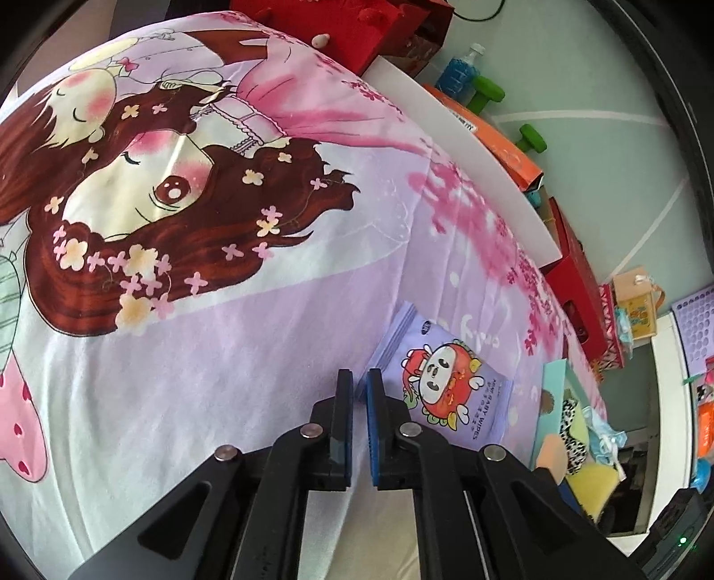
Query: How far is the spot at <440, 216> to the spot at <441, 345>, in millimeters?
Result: 122 mm
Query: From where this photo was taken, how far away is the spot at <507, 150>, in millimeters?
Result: 299 mm
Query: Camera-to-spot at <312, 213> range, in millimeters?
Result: 150 mm
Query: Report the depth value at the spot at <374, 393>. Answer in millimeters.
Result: 106 mm
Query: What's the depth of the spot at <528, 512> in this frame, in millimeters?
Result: 46 mm
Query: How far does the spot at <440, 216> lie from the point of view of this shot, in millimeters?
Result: 226 mm
